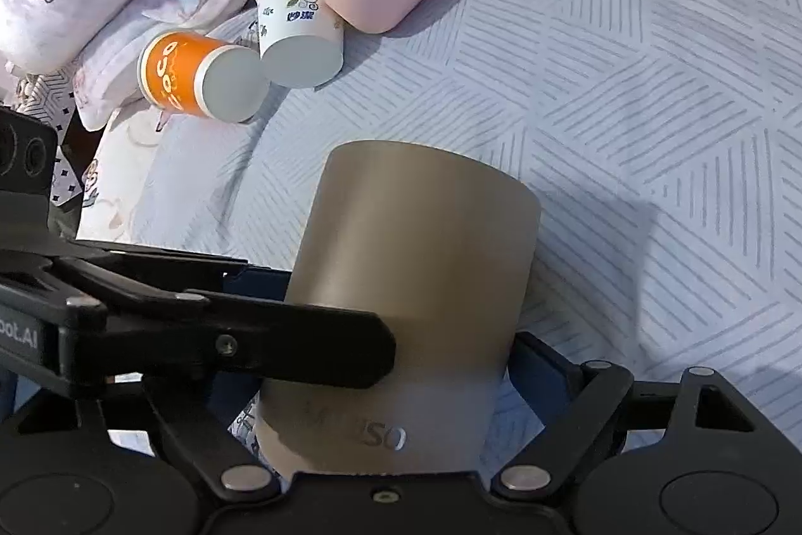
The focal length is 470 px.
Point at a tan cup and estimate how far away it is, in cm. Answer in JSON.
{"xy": [420, 237], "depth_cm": 11.2}
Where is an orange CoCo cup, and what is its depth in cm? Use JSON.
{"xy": [192, 74], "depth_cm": 32.2}
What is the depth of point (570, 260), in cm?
16.3
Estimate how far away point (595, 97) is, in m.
0.17
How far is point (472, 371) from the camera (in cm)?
11.1
